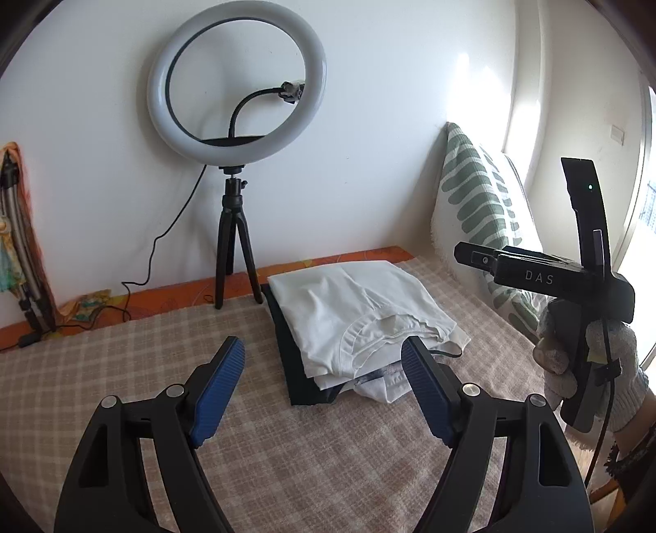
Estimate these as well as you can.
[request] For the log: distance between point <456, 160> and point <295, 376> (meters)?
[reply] approx. 0.659 m
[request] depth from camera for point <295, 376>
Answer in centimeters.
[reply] approx. 28.4 cm
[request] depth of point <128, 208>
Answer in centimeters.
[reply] approx. 30.9 cm
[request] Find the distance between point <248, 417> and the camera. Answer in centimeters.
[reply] approx. 24.9 cm
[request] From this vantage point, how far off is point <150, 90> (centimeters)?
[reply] approx. 21.4 cm
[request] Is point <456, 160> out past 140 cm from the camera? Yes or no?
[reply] no
